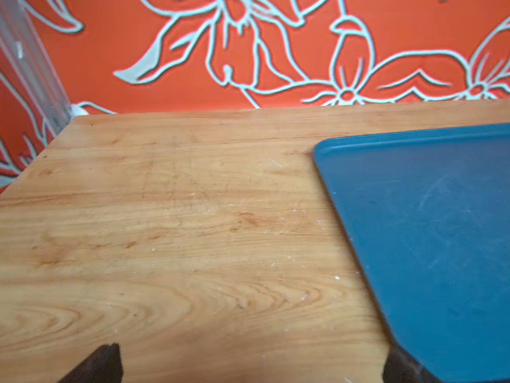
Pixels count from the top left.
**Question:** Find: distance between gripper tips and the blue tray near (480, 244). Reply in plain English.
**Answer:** Right now, the blue tray near (480, 244) is 23.4 cm from the gripper tips.

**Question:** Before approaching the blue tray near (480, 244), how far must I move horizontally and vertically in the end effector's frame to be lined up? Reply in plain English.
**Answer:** The sideways and vertical offset from the gripper's axis to the blue tray near (480, 244) is 19.5 cm to the right and 3.7 cm down.

